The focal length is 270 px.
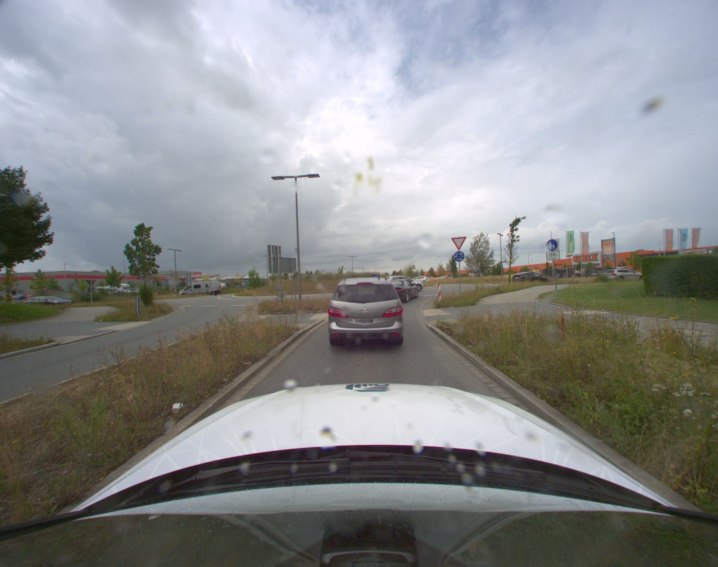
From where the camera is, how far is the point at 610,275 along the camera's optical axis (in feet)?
113

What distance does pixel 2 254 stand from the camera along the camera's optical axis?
1242cm

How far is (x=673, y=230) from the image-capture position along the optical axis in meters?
54.6

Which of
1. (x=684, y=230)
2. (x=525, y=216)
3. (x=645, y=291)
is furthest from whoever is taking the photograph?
(x=684, y=230)

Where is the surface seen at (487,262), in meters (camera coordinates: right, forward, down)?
(28.13, 60.99, -4.35)

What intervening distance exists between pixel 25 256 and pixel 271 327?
15996 millimetres

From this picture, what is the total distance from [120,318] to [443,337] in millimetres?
14838

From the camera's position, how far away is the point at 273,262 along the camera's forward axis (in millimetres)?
15007

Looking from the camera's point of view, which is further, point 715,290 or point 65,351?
point 715,290

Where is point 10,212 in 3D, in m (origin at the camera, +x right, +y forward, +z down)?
(-16.22, 12.33, -3.15)

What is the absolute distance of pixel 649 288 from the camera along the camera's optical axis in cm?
1165

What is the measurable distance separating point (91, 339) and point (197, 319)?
3.66 metres

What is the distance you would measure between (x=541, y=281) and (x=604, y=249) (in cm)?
3372

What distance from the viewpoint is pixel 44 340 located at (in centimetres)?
813

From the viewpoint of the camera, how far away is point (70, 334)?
385 inches

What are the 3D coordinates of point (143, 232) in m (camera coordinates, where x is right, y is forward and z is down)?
(-16.00, 19.50, -3.53)

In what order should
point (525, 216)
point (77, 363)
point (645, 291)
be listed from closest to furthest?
point (77, 363)
point (645, 291)
point (525, 216)

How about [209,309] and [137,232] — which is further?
[137,232]

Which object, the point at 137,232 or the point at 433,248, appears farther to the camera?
the point at 137,232

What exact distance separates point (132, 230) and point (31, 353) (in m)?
14.8

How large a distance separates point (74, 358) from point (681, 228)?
88.0m

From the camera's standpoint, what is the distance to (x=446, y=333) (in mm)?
6925

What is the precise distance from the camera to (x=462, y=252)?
589 inches
